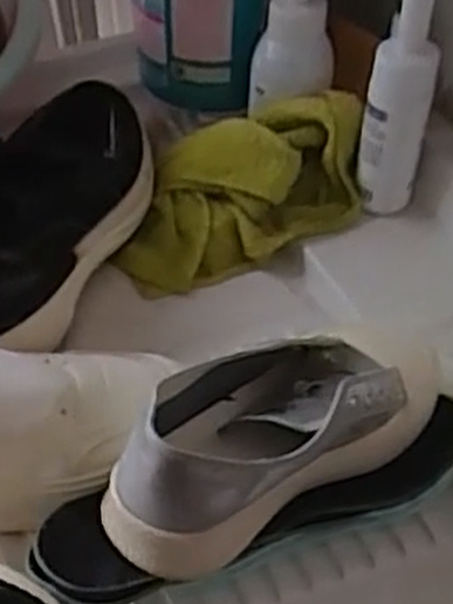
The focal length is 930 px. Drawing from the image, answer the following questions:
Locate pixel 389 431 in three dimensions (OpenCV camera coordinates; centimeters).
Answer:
(10.0, 8.0, 58.1)

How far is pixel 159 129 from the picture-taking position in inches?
36.00

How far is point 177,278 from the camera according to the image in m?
0.774

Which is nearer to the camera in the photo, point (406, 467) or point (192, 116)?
point (406, 467)

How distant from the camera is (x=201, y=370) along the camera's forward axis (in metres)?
0.545

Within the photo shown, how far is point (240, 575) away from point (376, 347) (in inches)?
6.87

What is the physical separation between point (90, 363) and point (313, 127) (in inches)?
12.71

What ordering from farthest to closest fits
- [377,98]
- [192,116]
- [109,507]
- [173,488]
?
[192,116]
[377,98]
[109,507]
[173,488]

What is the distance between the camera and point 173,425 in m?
0.548

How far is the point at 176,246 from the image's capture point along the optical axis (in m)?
0.793

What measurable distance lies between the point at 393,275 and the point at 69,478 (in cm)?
33.4

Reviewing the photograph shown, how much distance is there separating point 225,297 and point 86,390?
0.737ft

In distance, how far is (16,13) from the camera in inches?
32.31

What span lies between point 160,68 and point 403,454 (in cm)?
47.5

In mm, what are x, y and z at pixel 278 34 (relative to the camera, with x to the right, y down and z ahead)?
(40, -214, 816)

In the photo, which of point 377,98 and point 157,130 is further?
point 157,130

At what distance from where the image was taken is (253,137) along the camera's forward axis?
0.810 meters

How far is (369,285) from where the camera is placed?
0.769 m

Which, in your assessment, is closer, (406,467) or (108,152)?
(406,467)

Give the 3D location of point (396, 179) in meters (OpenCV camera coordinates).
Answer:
(0.135, -0.095, 0.796)

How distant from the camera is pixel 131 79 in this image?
99.0cm

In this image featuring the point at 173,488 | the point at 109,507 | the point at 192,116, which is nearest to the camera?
the point at 173,488

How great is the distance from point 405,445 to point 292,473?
0.121 m
